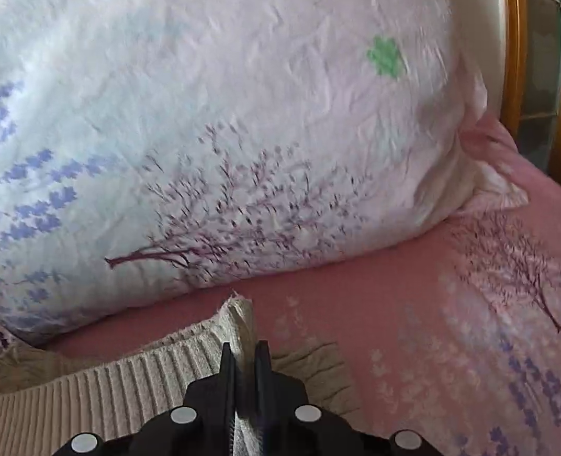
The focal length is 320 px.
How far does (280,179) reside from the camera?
0.151 m

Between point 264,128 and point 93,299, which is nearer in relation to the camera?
point 264,128

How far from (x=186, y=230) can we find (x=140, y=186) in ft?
0.104

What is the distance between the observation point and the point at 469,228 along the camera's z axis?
0.735 ft

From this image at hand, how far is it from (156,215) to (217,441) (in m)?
0.111

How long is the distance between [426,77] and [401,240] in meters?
0.108

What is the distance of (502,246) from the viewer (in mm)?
205

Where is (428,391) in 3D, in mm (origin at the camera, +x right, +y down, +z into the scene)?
(78, 80, 137)

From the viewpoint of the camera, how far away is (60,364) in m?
0.154

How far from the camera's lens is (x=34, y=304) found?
154mm

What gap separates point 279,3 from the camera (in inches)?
4.70

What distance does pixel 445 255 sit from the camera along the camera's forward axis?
0.675 feet

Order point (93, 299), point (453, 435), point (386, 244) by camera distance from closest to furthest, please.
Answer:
point (453, 435)
point (93, 299)
point (386, 244)

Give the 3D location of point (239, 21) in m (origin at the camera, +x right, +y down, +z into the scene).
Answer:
(-0.015, -0.091, 0.119)

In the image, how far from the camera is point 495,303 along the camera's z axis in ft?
0.558

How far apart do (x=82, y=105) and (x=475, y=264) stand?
0.251m

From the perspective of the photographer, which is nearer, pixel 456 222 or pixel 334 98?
pixel 334 98

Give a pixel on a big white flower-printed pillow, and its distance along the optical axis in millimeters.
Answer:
(193, 139), 135 millimeters
